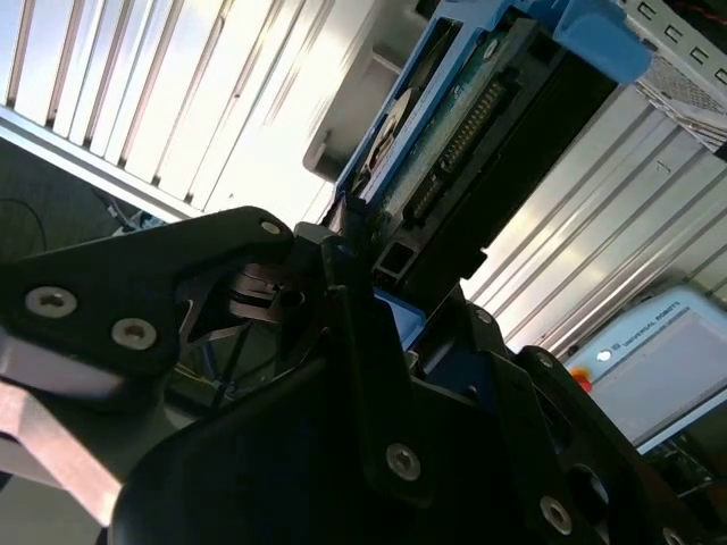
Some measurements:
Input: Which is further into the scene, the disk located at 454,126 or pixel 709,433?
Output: Pixel 709,433
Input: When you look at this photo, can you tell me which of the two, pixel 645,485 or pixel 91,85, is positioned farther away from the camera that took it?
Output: Pixel 91,85
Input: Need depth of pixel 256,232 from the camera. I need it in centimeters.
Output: 10.8 cm
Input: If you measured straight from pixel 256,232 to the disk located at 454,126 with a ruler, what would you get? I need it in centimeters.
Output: 5.6 cm
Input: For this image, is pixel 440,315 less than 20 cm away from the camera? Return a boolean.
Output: True
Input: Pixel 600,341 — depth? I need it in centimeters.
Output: 55.6 cm
